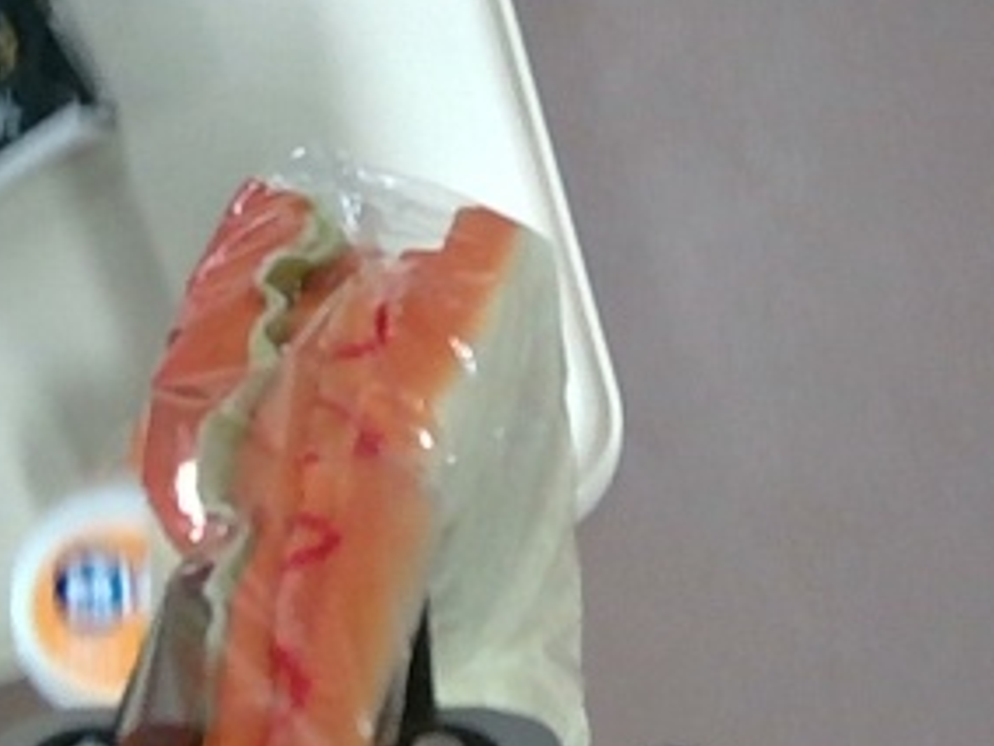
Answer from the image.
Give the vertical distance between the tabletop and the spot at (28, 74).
Approx. 0.028m.
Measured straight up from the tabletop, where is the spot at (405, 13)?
Approx. 0.000m.
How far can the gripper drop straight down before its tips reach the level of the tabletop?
Approx. 0.241m.
